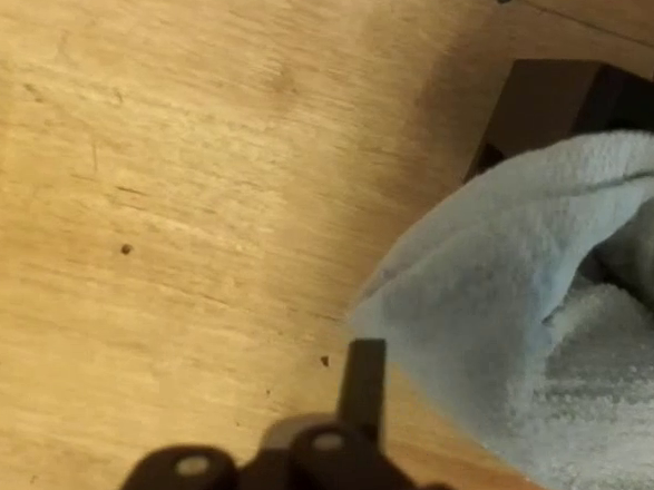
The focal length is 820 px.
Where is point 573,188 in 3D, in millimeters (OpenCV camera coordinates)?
(59, -13, 190)

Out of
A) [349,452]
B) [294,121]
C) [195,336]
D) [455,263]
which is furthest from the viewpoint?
[195,336]

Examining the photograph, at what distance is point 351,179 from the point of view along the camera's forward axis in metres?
0.329

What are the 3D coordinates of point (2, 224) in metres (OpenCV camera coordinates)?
(-0.128, -0.008, 0.342)

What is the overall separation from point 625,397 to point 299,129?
0.180 m

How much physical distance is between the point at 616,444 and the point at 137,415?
0.227 meters

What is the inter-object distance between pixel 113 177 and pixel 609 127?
0.682 feet

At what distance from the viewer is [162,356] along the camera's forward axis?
1.148 ft

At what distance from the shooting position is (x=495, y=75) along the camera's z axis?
1.036 feet

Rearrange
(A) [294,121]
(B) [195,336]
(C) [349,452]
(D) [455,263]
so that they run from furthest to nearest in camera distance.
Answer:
(B) [195,336], (A) [294,121], (D) [455,263], (C) [349,452]

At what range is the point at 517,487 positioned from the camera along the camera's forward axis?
1.153ft

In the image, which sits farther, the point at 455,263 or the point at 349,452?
the point at 455,263

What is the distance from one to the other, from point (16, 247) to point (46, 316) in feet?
0.100

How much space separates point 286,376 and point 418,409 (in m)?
0.058

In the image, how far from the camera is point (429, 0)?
0.312 meters

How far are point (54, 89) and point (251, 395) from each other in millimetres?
145

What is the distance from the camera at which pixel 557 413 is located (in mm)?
187

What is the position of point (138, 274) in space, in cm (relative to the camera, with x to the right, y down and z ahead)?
(-7.6, 1.2, 34.3)

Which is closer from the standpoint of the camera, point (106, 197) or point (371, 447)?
point (371, 447)

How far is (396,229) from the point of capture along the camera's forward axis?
0.331 meters

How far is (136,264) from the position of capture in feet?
1.123

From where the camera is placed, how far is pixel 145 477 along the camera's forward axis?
11.2 cm
